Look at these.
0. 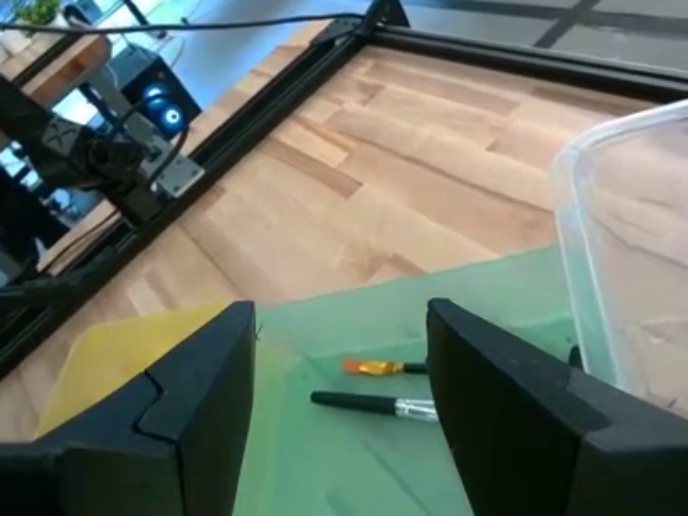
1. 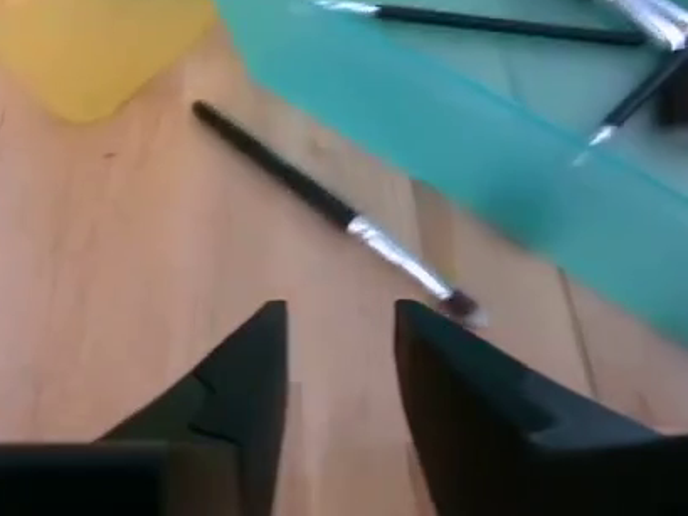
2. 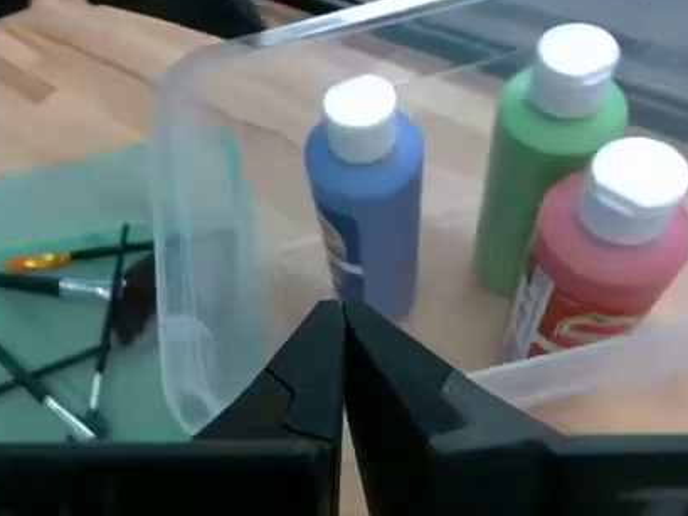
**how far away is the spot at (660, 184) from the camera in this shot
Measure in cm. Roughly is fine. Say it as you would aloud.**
seventeen centimetres

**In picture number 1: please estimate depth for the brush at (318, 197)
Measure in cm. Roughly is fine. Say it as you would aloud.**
twenty centimetres

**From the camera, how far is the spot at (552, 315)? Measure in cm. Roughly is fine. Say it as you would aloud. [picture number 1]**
eighteen centimetres

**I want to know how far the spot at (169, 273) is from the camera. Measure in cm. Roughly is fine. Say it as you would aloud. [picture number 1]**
nineteen centimetres

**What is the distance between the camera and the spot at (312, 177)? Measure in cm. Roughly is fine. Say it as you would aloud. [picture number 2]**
twenty-two centimetres

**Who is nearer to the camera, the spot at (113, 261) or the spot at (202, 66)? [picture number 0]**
the spot at (113, 261)

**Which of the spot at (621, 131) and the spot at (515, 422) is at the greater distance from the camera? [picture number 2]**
the spot at (621, 131)

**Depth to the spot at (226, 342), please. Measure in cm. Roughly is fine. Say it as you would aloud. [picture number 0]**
eight centimetres

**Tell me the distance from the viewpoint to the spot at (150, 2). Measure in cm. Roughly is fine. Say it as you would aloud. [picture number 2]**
twenty-five centimetres

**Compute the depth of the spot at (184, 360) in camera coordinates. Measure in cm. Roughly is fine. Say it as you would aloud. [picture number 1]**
eighteen centimetres

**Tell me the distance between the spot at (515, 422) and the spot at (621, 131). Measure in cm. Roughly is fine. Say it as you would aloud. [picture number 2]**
nineteen centimetres

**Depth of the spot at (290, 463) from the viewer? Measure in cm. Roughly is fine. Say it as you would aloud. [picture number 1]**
seventeen centimetres

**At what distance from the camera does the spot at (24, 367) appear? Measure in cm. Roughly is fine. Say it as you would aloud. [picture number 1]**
eighteen centimetres

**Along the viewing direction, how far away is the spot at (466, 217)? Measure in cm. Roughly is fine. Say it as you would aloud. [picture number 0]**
forty-eight centimetres

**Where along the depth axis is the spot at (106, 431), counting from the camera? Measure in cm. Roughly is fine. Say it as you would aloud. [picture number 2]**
thirty-two centimetres

